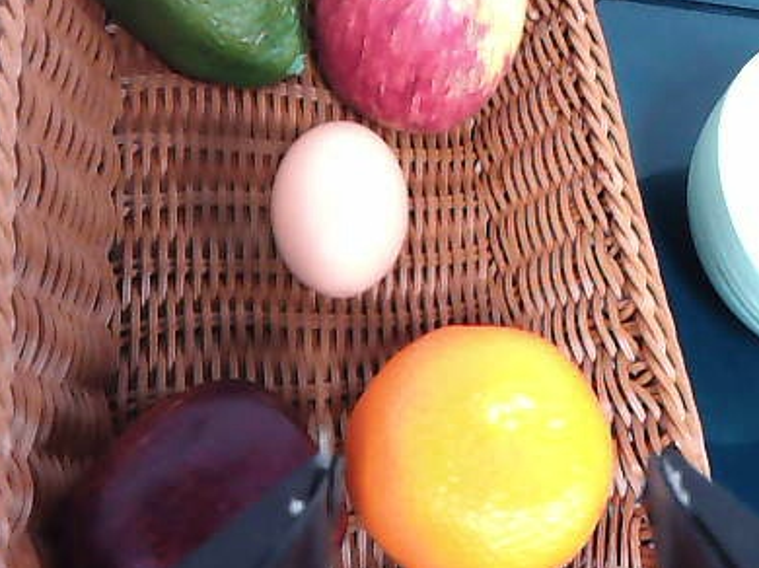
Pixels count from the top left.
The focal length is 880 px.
If the red-yellow apple and the dark purple fruit at (178, 483) swapped places, on which side of the red-yellow apple would the dark purple fruit at (178, 483) then be in the image, right or left? -> Right.
In a right-to-left scan of the image, is the dark purple fruit at (178, 483) met before or after the midpoint? -> After.
